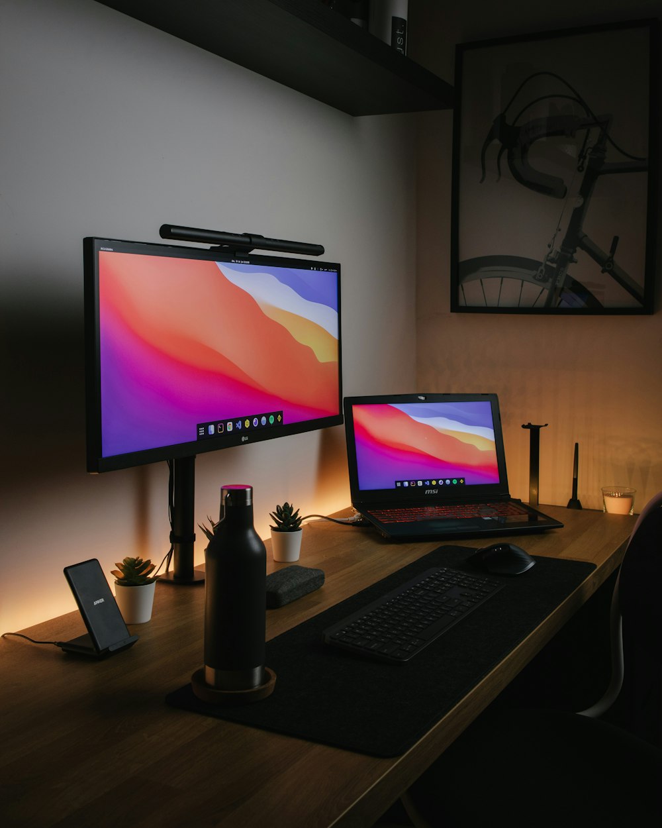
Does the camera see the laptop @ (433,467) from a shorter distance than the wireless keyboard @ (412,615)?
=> No
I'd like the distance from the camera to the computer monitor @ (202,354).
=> 225.6cm
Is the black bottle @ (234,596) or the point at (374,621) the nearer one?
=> The black bottle @ (234,596)
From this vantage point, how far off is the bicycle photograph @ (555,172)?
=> 309.8cm
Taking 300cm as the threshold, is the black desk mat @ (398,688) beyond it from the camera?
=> No
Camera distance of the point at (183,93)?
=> 241.1cm
